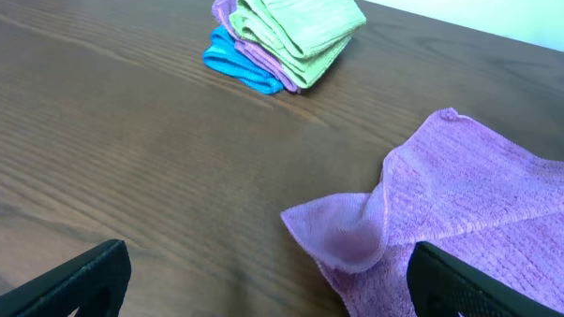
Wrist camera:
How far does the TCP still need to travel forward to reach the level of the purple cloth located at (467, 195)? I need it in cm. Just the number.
13.8

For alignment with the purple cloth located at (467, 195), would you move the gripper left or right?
right

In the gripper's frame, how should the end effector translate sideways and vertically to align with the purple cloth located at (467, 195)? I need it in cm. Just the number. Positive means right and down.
[16.7, 7.2]

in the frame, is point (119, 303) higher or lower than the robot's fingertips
lower

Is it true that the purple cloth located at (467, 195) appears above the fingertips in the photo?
yes

